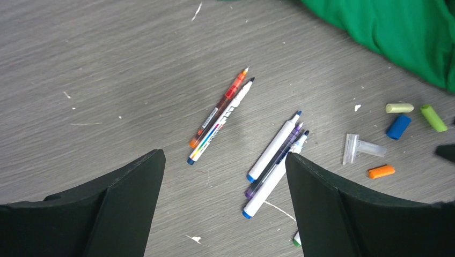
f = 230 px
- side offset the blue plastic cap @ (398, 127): 23 centimeters right
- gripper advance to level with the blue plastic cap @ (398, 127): 11 centimeters
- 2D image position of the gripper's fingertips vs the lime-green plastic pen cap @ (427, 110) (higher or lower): Lower
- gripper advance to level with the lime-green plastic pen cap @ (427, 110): 13 centimeters
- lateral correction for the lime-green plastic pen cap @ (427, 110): Right
